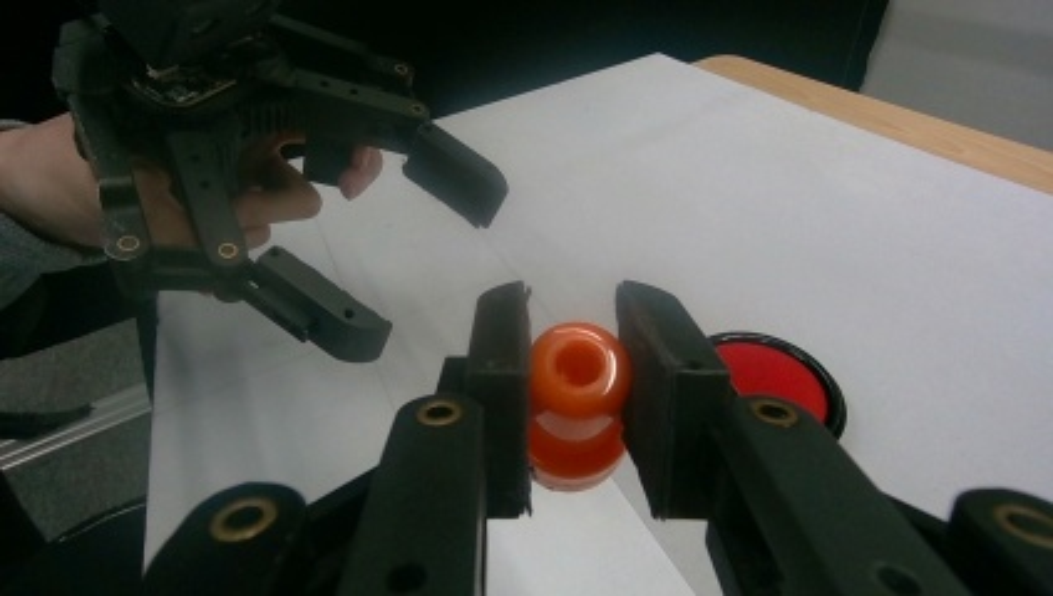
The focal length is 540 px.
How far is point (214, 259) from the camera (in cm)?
14.1
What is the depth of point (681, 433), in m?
0.07
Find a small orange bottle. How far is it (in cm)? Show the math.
Pixel: (579, 358)
Edges: (579, 324), (579, 487)
Apparent span = 487 − 324 = 163 px
True span ≈ 2.9 cm
Distance from the camera = focal length × true span / apparent span = 540 × 2.9 / 163 = 9.6 cm
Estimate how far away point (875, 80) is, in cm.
148.6
